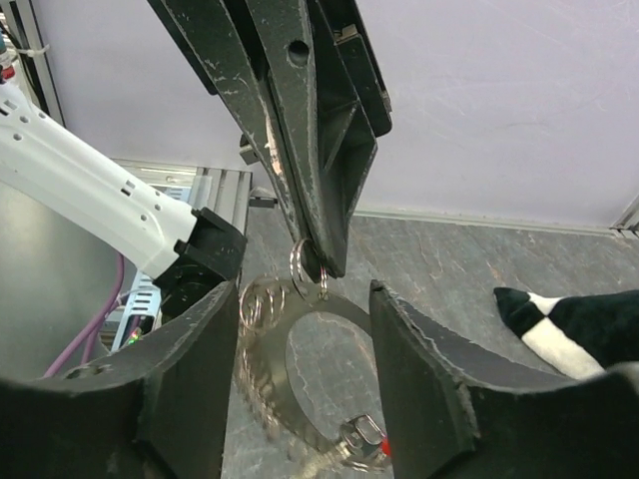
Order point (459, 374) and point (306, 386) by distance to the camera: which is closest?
point (459, 374)
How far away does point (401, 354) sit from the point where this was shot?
9.7 cm
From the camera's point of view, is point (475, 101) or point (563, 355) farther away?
point (475, 101)
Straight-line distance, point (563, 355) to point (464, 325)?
11.6 cm
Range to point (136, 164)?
69.3 cm
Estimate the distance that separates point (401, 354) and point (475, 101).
64.4 cm
